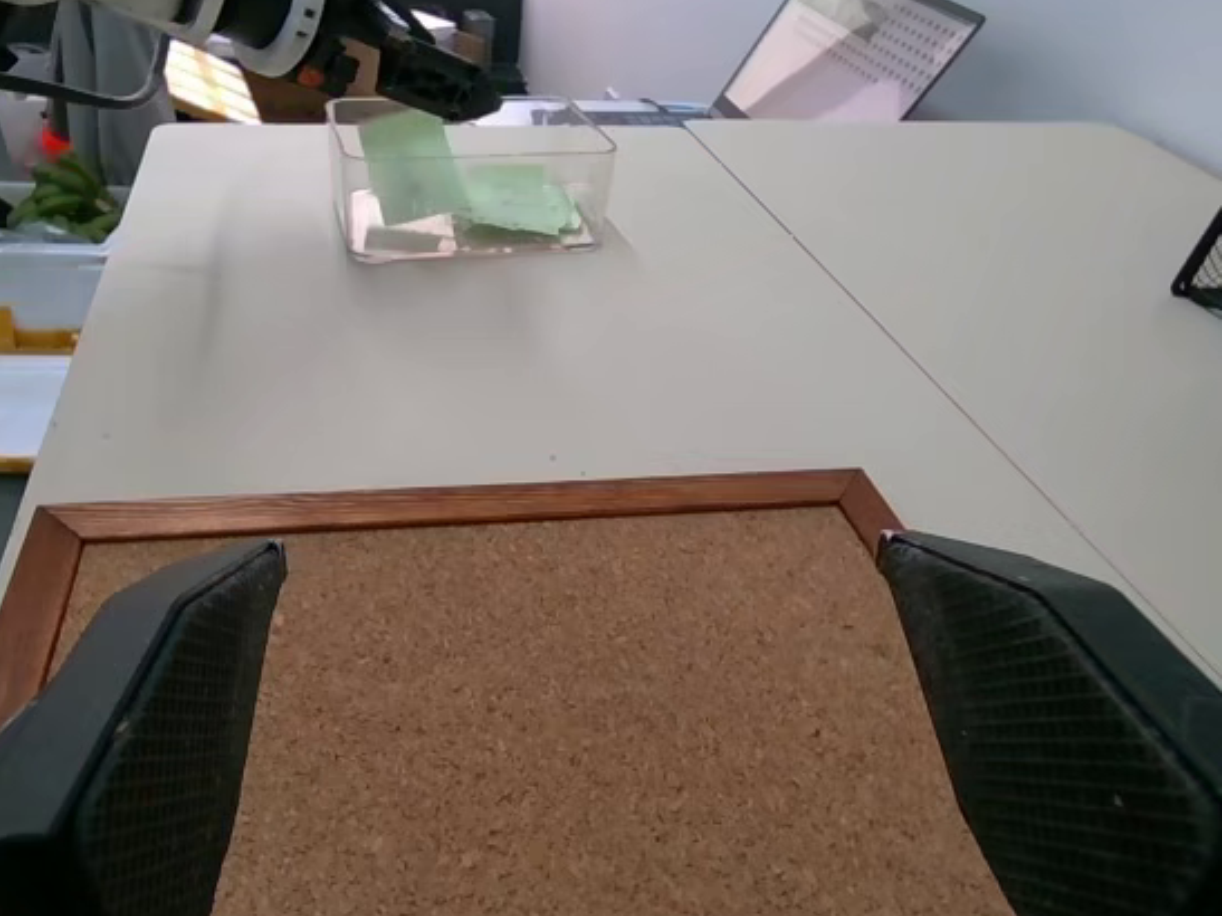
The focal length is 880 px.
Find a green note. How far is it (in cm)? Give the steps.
Position in the image: (414, 182)
Endpoints: (369, 177), (451, 156)
Span in the image = √((451 − 369)² + (177 − 156)²) = 85 px
True span ≈ 4.4 cm
Distance from the camera = focal length × true span / span in the image = 880 × 4.4 / 85 = 45.6 cm
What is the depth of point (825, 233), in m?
0.500
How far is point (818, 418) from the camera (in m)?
0.357
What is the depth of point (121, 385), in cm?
35.4
